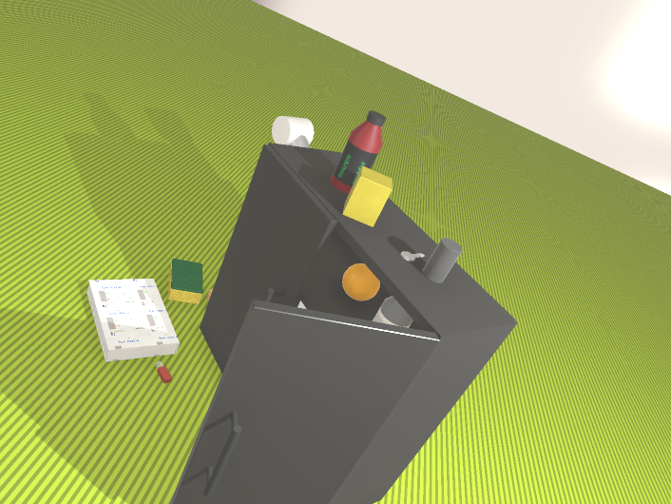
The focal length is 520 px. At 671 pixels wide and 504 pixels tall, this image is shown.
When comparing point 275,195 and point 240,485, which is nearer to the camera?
point 240,485

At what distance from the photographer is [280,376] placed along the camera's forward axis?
61.9 cm

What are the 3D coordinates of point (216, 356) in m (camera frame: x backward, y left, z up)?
(-1.088, 0.252, -0.220)

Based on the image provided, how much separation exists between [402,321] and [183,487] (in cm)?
38.7

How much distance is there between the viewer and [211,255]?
1.393m

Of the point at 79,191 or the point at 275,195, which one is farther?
the point at 79,191

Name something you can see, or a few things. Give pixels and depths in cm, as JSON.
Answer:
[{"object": "block", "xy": [367, 196], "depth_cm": 79.7}, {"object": "sponge", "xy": [185, 281], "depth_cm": 120.0}, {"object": "cylinder", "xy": [442, 260], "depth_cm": 73.5}, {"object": "book", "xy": [131, 319], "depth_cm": 105.0}]

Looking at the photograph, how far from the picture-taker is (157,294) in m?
1.138

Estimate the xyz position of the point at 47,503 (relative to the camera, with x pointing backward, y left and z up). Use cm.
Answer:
(-74.2, 41.9, -36.6)

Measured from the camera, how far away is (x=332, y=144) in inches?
99.21

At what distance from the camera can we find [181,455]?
34.93 inches

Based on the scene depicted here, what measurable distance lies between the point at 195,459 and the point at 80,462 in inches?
10.15

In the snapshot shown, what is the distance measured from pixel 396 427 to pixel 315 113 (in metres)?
2.294

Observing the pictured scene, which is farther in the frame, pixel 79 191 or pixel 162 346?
pixel 79 191

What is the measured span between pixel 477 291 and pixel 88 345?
735 millimetres

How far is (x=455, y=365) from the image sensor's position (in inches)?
28.85

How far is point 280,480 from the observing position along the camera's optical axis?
74.9 cm

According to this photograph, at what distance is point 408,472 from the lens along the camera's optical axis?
1056 millimetres
